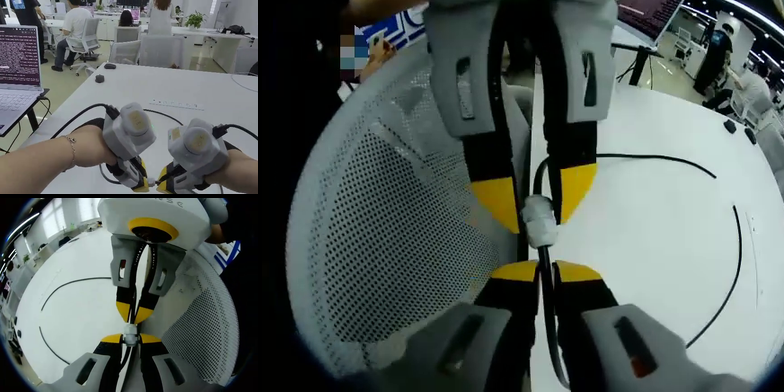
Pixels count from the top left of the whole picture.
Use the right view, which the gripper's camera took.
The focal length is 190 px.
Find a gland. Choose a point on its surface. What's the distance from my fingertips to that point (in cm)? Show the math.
Where the fingertips would meet: pixel (555, 265), depth ≈ 12.5 cm
Gland: pixel (537, 216), depth ≈ 9.8 cm
Ahead = object depth - fingertip depth = 9.8 - 12.5 = -2.7 cm
Right of the fingertips ≈ -1.1 cm
Down from the fingertips ≈ -4.1 cm
Straight-line distance = √(ahead² + right² + down²) = √((-2.7)² + (-1.1)² + (-4.1)²) = 5.0 cm
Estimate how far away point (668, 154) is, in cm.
35.7
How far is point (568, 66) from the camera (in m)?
0.07
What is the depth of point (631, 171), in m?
0.32
